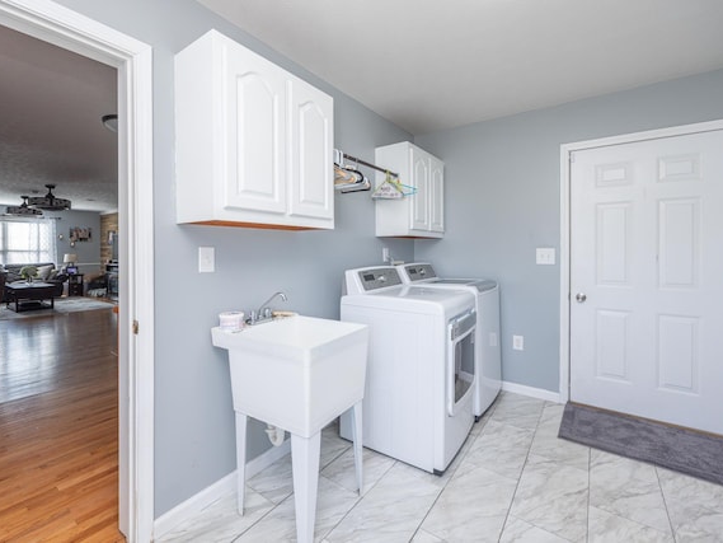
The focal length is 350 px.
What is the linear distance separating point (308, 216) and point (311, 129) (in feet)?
1.45

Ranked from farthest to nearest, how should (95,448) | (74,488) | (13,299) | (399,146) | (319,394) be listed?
1. (13,299)
2. (399,146)
3. (95,448)
4. (74,488)
5. (319,394)

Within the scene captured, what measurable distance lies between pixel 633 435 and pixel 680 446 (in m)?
0.22

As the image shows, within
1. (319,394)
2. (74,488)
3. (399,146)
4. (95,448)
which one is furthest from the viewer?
(399,146)

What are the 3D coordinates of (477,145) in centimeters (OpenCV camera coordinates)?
(102, -111, 315)

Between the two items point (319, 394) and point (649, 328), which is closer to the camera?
point (319, 394)

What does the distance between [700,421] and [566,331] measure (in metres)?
0.92

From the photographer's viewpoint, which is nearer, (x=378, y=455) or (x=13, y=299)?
(x=378, y=455)

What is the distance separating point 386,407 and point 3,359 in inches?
178

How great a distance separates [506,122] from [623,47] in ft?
3.28

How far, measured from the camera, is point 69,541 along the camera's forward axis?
1453mm

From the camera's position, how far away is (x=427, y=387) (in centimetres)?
190

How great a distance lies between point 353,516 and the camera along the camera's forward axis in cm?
161

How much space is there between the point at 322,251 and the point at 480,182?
64.5 inches

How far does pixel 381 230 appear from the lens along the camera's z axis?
2.90 m

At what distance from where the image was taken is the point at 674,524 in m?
1.58

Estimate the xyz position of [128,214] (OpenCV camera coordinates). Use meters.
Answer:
(-0.95, -0.23, 1.42)

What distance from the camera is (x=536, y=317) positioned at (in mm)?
2917

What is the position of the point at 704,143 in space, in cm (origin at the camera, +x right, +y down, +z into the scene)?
(221, -83, 234)

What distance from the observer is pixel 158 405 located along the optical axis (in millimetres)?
1501

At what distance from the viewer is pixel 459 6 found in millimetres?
1681

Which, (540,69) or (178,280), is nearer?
(178,280)

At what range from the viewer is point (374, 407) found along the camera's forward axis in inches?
83.0
